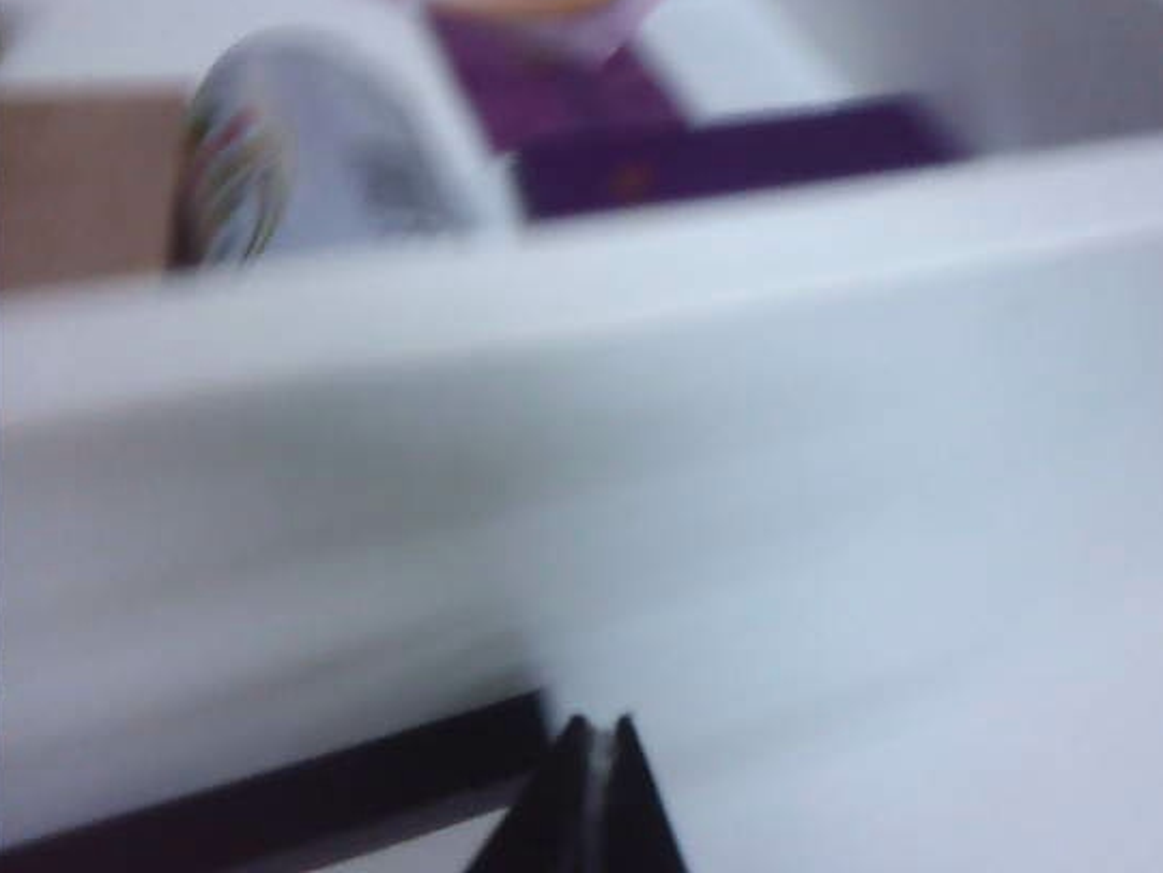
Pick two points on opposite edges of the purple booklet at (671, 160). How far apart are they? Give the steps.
Actual size ≈ 15.2 cm
Edges: (516, 181), (938, 124)
Size in pixels = √((938 − 516)² + (181 − 124)²) = 426 px
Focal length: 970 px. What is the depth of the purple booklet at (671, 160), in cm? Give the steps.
Distance = focal length × actual size / size in pixels = 970 × 15.2 / 426 = 34.6 cm
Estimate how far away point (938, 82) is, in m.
0.34
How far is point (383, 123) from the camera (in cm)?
25.8
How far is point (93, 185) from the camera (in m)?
0.25
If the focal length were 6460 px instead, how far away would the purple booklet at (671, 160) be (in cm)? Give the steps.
Distance = focal length × actual size / size in pixels = 6460 × 15.2 / 426 = 230.5 cm
